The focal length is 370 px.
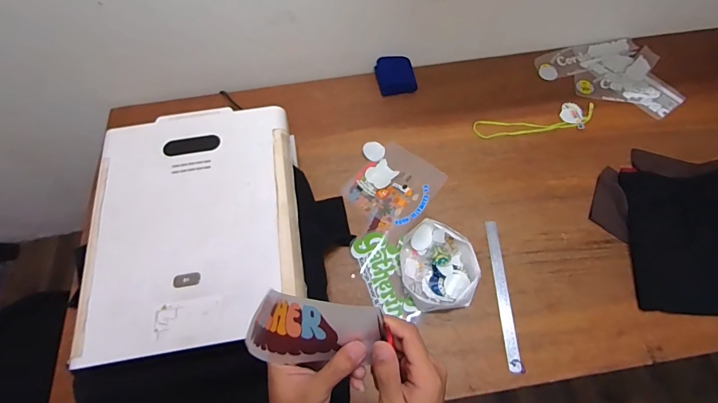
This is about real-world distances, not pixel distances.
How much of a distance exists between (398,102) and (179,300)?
0.777 m

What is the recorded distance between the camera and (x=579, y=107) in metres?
1.066

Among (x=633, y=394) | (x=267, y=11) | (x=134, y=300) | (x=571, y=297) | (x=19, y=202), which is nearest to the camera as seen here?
(x=134, y=300)

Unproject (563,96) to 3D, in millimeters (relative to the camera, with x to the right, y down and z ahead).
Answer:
(607, -313, 1099)

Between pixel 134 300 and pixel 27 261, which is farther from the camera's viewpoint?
pixel 27 261

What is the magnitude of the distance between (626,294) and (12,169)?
86.58 inches

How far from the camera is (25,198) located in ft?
5.396

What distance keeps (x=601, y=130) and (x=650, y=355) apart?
58.1cm

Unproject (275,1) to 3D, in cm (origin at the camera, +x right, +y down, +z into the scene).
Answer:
(-21.4, -51.6, 95.4)

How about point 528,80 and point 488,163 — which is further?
point 528,80

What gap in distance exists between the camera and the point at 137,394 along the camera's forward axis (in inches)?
28.68

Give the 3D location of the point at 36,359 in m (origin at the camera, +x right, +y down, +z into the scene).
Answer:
(-0.878, 0.430, 1.010)

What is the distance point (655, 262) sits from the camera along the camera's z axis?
844 mm

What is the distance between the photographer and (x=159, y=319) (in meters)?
0.652

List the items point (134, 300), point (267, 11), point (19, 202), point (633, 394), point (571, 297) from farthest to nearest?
point (19, 202), point (633, 394), point (267, 11), point (571, 297), point (134, 300)

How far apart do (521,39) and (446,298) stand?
0.857 metres

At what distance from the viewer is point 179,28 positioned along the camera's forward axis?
98.8 centimetres

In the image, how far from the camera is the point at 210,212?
2.435ft

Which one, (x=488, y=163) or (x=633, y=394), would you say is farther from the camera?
(x=633, y=394)

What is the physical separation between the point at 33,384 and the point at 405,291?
1040 mm

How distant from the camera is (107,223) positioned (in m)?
0.738

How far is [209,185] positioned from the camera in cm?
77.4

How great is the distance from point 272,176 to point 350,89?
1.619 feet
